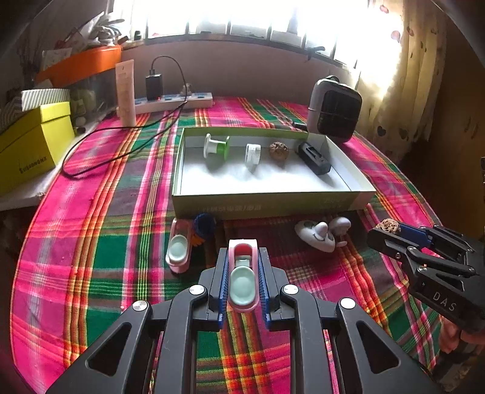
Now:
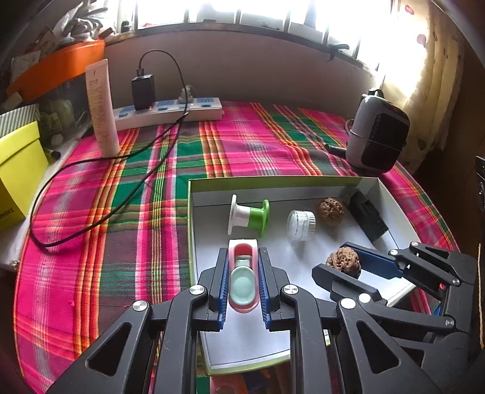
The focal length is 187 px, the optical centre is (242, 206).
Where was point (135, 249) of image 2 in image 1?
[145, 167]
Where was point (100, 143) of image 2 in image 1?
[123, 117]
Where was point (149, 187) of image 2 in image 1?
[157, 141]
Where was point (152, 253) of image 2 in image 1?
[155, 168]
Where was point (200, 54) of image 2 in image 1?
[198, 59]
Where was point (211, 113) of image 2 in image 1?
[204, 102]
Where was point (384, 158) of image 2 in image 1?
[338, 127]
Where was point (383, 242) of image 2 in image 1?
[330, 177]
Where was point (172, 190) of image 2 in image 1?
[173, 141]
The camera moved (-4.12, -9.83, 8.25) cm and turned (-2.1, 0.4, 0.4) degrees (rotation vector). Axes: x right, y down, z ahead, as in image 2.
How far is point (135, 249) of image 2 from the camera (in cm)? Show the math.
Match in image 1: (145, 167)
Lens distortion: too large to triangulate
Depth ≈ 14.3 cm
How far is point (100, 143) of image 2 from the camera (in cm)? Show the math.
Match in image 1: (123, 117)
Lens distortion: too large to triangulate
Depth ≈ 20.2 cm
